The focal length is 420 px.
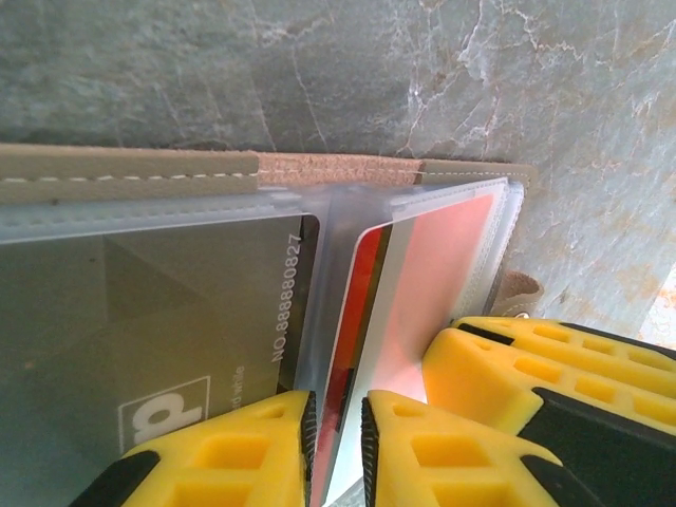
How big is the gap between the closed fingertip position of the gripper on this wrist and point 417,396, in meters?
0.044

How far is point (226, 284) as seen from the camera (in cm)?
6.5

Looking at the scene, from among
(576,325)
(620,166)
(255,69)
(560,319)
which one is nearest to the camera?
(255,69)

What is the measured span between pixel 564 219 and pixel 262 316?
0.514 ft

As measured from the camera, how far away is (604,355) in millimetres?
113

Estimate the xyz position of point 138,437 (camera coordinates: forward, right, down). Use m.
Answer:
(0.067, -0.031, 0.030)

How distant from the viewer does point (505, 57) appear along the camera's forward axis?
4.09 inches

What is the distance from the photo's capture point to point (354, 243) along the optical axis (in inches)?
2.91

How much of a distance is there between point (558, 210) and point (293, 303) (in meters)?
0.140

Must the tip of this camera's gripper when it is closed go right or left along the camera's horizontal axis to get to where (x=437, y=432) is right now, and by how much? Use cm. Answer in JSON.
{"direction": "right", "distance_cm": 1.7}

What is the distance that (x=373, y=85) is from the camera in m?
0.080

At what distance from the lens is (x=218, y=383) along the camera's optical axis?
73 mm

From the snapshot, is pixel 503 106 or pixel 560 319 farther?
pixel 560 319

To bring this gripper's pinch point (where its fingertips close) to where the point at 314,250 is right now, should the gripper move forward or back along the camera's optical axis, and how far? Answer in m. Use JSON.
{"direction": "back", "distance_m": 0.019}

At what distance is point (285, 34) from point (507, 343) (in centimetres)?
10.1

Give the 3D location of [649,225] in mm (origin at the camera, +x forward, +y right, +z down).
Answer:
(298, 229, -21)

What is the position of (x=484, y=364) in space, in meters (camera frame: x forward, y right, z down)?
(0.099, 0.036, 0.026)

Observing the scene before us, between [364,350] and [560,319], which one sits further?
[560,319]

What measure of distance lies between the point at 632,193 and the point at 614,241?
0.104ft

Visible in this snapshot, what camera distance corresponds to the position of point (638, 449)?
76 millimetres

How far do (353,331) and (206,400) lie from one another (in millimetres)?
31

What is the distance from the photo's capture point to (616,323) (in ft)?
1.252

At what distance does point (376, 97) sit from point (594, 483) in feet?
0.284

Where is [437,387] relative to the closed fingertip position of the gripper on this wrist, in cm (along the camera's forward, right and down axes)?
(1.9, 2.7, 0.1)

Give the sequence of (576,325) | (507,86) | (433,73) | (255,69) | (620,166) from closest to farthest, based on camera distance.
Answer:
1. (255,69)
2. (433,73)
3. (507,86)
4. (576,325)
5. (620,166)

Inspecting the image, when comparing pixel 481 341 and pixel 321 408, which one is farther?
pixel 481 341

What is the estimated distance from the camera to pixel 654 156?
0.759ft
